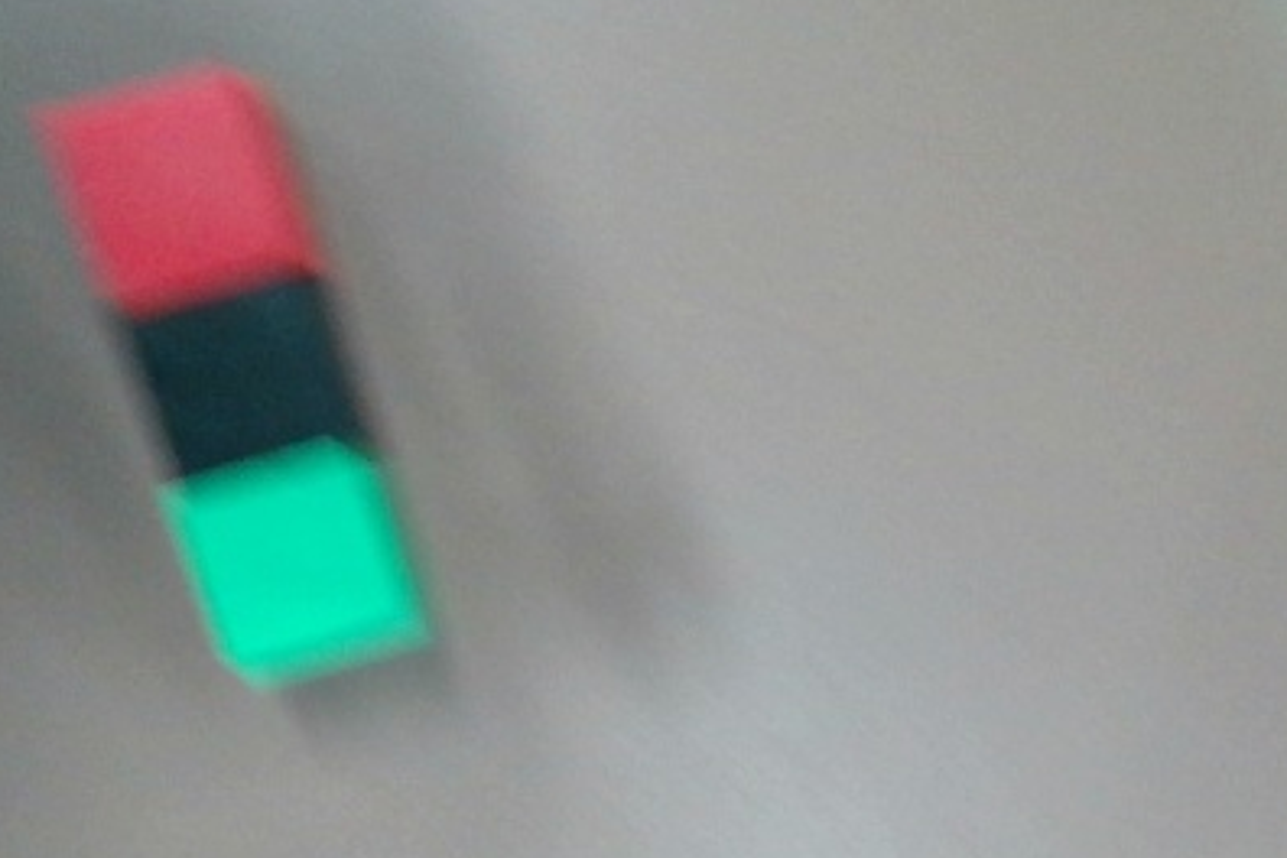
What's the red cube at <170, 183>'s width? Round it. 4 cm
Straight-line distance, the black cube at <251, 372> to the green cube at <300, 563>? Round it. 4 cm
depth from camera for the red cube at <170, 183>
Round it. 22 cm
